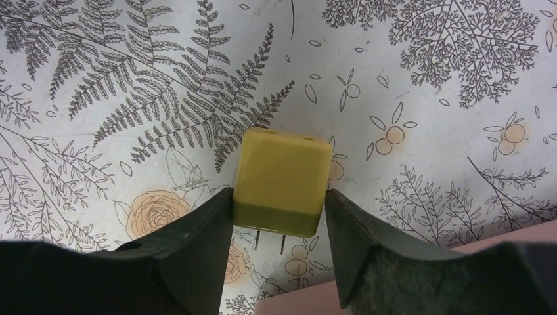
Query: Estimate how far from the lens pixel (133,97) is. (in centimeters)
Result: 14.3
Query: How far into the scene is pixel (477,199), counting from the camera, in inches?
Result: 6.0
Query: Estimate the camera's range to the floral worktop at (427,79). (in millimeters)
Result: 138
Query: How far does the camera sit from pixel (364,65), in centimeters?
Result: 13.8
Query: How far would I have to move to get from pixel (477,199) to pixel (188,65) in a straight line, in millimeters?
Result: 167
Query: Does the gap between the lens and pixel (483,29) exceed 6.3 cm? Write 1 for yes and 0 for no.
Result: 1
